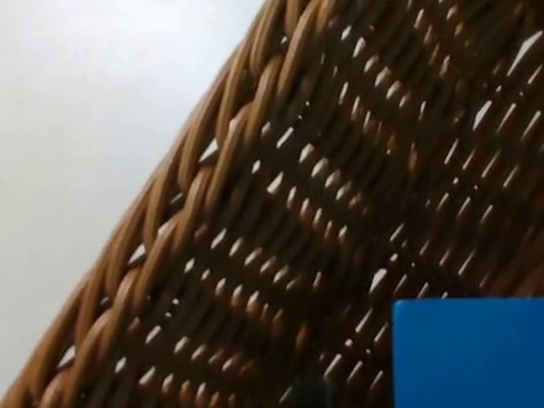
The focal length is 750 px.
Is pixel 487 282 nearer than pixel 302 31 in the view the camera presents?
No

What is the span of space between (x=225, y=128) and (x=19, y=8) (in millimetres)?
287

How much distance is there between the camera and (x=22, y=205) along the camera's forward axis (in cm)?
37.0

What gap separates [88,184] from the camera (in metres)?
0.361

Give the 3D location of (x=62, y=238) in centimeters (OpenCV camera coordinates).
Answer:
(-9.8, 1.6, 35.7)

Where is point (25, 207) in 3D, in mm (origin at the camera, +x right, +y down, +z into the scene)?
(-118, 2, 370)

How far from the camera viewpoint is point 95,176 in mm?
361

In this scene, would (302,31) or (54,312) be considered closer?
(302,31)

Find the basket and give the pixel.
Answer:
[320,183]

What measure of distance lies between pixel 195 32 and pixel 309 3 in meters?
0.205

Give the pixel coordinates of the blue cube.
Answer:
(539, 397)

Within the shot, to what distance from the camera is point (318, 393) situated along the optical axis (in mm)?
108

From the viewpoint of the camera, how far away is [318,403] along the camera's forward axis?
104 mm

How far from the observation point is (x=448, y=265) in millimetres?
247

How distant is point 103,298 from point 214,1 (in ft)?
0.773

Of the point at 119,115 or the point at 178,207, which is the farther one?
the point at 119,115

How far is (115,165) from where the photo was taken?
0.359 meters

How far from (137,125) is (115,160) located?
0.065 feet

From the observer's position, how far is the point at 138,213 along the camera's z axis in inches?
6.39
